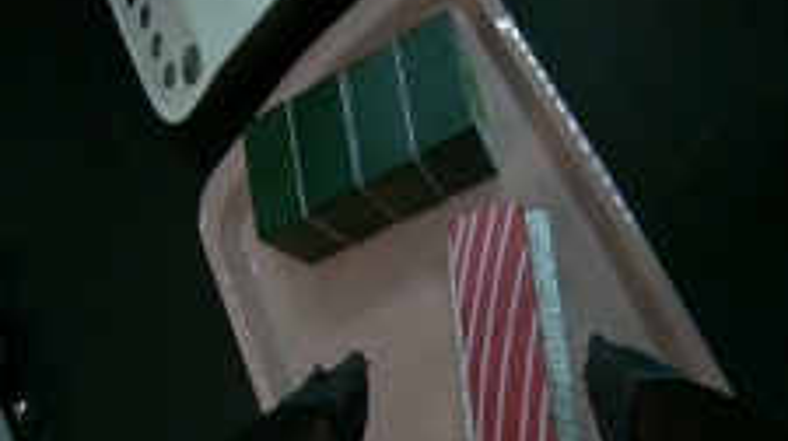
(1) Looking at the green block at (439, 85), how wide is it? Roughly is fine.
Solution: 2 centimetres
